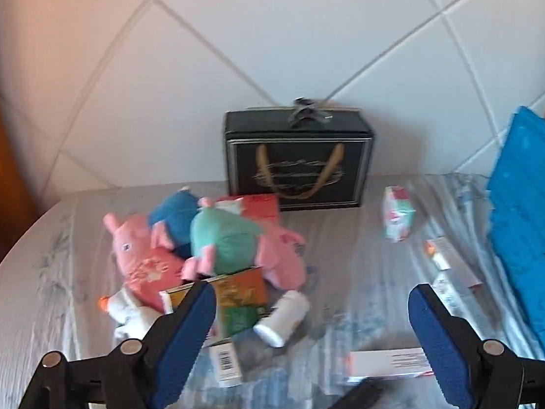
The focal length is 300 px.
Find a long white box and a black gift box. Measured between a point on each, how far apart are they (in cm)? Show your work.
Long white box: at (389, 363), depth ≈ 37.4 cm
Black gift box: at (299, 158), depth ≈ 58.1 cm
Offset across the image ≈ 33.7 cm
Depth offset = 58.1 - 37.4 = 20.7 cm
Total distance = √(offset across the image² + depth offset²) = √(33.7² + 20.7²) = 39.5 cm
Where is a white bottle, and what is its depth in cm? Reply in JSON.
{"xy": [284, 318], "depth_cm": 40.6}
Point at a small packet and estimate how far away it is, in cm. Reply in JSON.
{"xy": [397, 212], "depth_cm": 57.3}
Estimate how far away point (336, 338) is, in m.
0.43
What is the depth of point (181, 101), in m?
0.60
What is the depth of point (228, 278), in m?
0.39
